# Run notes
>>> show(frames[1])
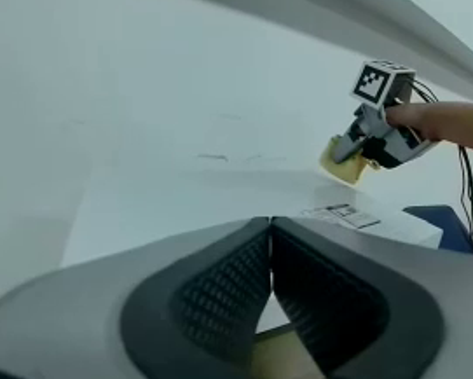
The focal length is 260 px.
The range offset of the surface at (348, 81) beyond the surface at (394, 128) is 35.8cm.
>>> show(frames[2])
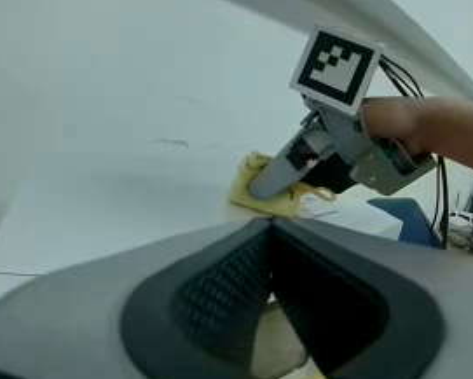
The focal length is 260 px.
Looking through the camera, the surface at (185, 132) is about 58.6cm away.
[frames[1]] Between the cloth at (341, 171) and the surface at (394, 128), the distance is 13.9cm.
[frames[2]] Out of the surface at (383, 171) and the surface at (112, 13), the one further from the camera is the surface at (112, 13).
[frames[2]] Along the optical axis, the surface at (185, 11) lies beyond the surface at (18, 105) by 6.9cm.
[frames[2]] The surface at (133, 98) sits 50.2cm from the camera.
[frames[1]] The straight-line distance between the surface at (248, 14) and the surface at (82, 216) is 53.6cm.
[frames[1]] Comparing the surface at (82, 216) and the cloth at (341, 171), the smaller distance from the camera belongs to the surface at (82, 216).
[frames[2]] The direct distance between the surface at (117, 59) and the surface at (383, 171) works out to 49.7cm.
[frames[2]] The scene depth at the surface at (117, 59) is 45.5cm.
